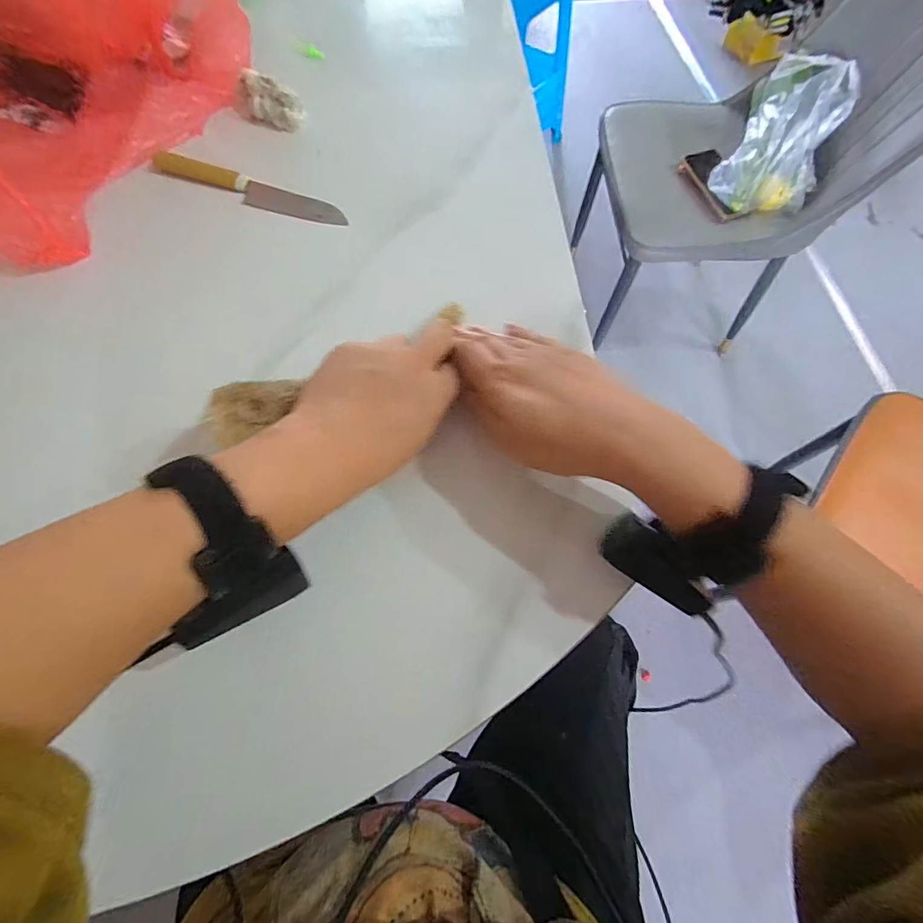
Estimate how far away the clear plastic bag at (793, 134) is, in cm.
84.7
